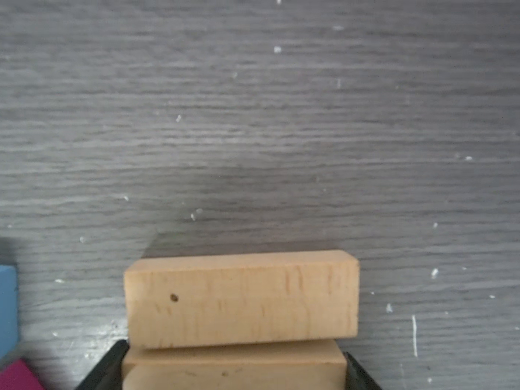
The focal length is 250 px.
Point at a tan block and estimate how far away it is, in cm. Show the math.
Position in the image: (273, 386)
Edge pixels: (122, 389), (344, 384)
Size in the image = sqrt((344 - 122)^2 + (389 - 384)^2) = 222 px
Real size: about 6.7 cm
Distance from the camera = focal length * real size / size in the image = 250 * 6.7 / 222 = 7.5 cm
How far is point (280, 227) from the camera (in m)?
0.090
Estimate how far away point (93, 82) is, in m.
0.083
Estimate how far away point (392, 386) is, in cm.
10.0
